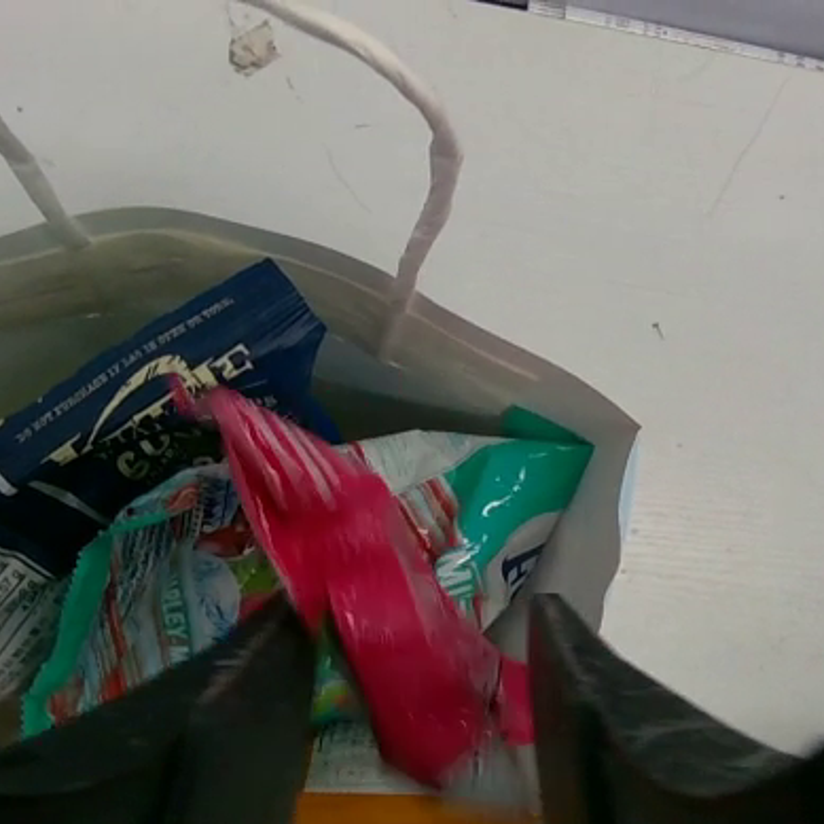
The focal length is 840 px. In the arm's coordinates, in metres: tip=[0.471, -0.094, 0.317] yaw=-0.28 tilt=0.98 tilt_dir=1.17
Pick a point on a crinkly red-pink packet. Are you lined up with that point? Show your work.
Crinkly red-pink packet: pixel (344, 570)
Where the gripper would land if lowered vertically: (418, 609)
Gap right in the image ≈ -0.015 m
Gap up in the image ≈ 0.007 m
Image right, in the arm's axes = (cos(yaw), sin(yaw)) = (cos(-0.28), sin(-0.28)) = (0.961, -0.276)
Image up, in the arm's axes = (-sin(yaw), cos(yaw)) = (0.276, 0.961)
Move = gap right × image right + gap up × image up = -0.015 × (0.961, -0.276) + 0.007 × (0.276, 0.961) = (-0.012, 0.011) m
Target = tip + move = (0.471, -0.094) + (-0.012, 0.011) = (0.459, -0.083) m
Length of the move = √((-0.012)² + 0.011²) = 0.016 m
Lined up (within 0.02 m)? 0.016 < 0.02, so yes
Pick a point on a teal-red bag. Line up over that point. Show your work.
Teal-red bag: pixel (515, 481)
Where the gripper would land if lowered vertically: (418, 609)
Gap right in the image ≈ 0.036 m
Gap up in the image ≈ 0.033 m
Image right, in the arm's axes = (cos(yaw), sin(yaw)) = (cos(-0.28), sin(-0.28)) = (0.961, -0.276)
Image up, in the arm's axes = (-sin(yaw), cos(yaw)) = (0.276, 0.961)
Move = gap right × image right + gap up × image up = 0.036 × (0.961, -0.276) + 0.033 × (0.276, 0.961) = (0.044, 0.022) m
Target = tip + move = (0.471, -0.094) + (0.044, 0.022) = (0.515, -0.072) m
Length of the move = √(0.044² + 0.022²) = 0.049 m
Lined up before moving (within 0.02 m)? 0.049 ≥ 0.02, so no
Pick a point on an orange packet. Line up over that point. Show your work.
Orange packet: pixel (392, 820)
Where the gripper would land if lowered vertically: (418, 609)
Gap right in the image ≈ 0.004 m
Gap up in the image ≈ -0.059 m
Image right, in the arm's axes = (cos(yaw), sin(yaw)) = (cos(-0.28), sin(-0.28)) = (0.961, -0.276)
Image up, in the arm's axes = (-sin(yaw), cos(yaw)) = (0.276, 0.961)
Move = gap right × image right + gap up × image up = 0.004 × (0.961, -0.276) + (-0.059) × (0.276, 0.961) = (-0.012, -0.058) m
Target = tip + move = (0.471, -0.094) + (-0.012, -0.058) = (0.459, -0.152) m
Length of the move = √((-0.012)² + (-0.058)²) = 0.059 m
Lined up before moving (within 0.02 m)? 0.059 ≥ 0.02, so no
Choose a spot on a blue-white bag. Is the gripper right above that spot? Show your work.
Blue-white bag: pixel (43, 484)
Where the gripper would land if lowered vertically: (418, 609)
Gap right in the image ≈ -0.071 m
Gap up in the image ≈ 0.024 m
Image right, in the arm's axes = (cos(yaw), sin(yaw)) = (cos(-0.28), sin(-0.28)) = (0.961, -0.276)
Image up, in the arm's axes = (-sin(yaw), cos(yaw)) = (0.276, 0.961)
Move = gap right × image right + gap up × image up = -0.071 × (0.961, -0.276) + 0.024 × (0.276, 0.961) = (-0.062, 0.043) m
Target = tip + move = (0.471, -0.094) + (-0.062, 0.043) = (0.409, -0.051) m
Length of the move = √((-0.062)² + 0.043²) = 0.075 m
Lined up (within 0.02 m)? 0.075 ≥ 0.02, so no
